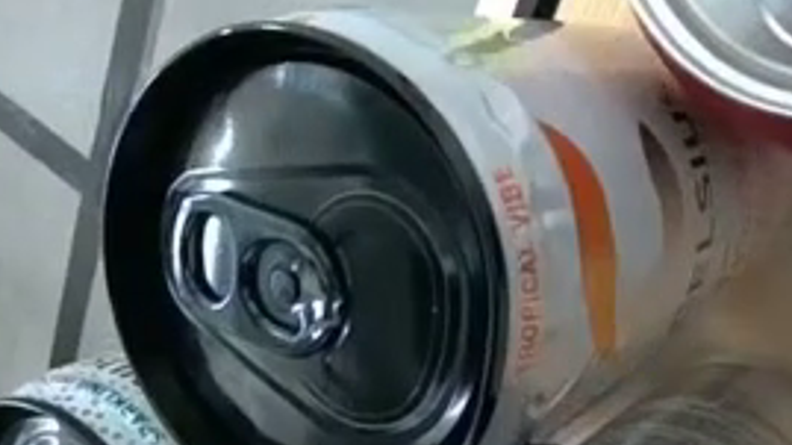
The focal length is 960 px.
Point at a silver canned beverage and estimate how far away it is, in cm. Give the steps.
Location: (431, 210)
Edge pixels: (270, 25), (561, 407)
Span in pixels = sqrt((561 - 270)**2 + (407 - 25)**2) = 480 px
Physical span ~ 5.0 cm
Depth = focal length * physical span / span in pixels = 960 * 5.0 / 480 = 10.0 cm
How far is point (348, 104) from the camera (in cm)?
9.6
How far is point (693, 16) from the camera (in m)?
0.102
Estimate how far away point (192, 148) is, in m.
0.105
